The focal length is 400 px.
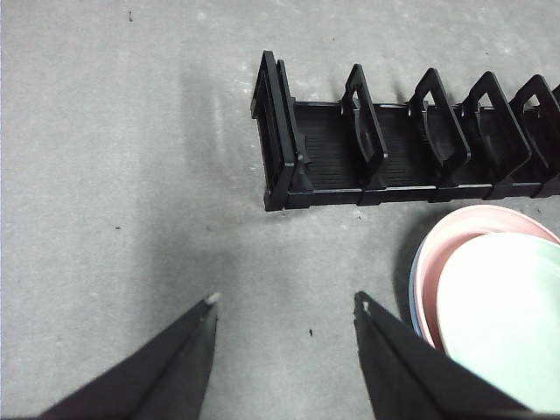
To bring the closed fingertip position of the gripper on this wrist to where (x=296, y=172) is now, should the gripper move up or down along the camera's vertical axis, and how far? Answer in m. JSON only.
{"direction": "up", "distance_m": 0.060}

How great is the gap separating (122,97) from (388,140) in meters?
0.272

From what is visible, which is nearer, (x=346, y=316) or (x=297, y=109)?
(x=346, y=316)

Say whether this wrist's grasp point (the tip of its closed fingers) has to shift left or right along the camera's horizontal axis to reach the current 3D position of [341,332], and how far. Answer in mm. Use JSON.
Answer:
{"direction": "right", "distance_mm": 45}

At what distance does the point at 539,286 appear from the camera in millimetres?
392

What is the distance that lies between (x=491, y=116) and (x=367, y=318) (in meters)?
0.420

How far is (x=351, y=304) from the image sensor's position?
345 millimetres

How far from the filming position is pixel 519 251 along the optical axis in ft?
1.300

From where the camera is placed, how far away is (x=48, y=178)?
0.336 meters

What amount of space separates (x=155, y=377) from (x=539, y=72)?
2.124 ft

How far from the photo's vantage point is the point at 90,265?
0.313 meters

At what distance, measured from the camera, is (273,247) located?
352 mm

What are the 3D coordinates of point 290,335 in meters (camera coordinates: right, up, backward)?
(0.003, -0.101, -0.322)

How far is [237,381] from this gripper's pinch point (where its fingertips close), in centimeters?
20.5

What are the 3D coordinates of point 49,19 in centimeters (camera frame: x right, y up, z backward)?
(-24.5, 19.7, -41.0)

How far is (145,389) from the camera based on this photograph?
0.075 metres

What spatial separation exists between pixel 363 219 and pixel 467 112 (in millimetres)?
184

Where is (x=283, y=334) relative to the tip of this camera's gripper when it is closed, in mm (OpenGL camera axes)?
(-3, -71, -198)

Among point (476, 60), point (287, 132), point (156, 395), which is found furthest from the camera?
point (476, 60)

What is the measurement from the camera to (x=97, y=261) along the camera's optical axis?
31.5 cm

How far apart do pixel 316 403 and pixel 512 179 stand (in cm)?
30.2

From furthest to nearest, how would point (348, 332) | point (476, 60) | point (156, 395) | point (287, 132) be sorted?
point (476, 60)
point (348, 332)
point (287, 132)
point (156, 395)

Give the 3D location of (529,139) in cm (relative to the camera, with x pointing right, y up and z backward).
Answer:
(27.0, 7.9, -44.4)

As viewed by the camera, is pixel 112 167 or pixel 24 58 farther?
pixel 24 58

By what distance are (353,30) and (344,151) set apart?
0.197m

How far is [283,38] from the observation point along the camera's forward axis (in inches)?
18.64

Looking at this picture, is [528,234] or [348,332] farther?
[528,234]
